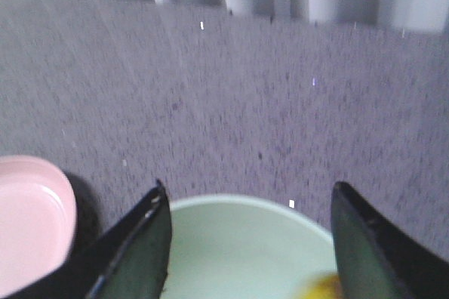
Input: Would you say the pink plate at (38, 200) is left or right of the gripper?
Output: Left
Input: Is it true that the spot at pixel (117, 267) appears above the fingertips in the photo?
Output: No
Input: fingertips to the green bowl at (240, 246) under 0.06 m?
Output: No
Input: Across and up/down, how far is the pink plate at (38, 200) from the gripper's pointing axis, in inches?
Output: Left: 7.6 in; down: 5.3 in
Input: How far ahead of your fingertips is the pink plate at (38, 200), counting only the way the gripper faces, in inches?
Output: 8.1 in
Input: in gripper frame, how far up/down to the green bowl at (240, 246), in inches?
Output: Down: 3.6 in
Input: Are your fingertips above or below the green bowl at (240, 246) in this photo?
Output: Above
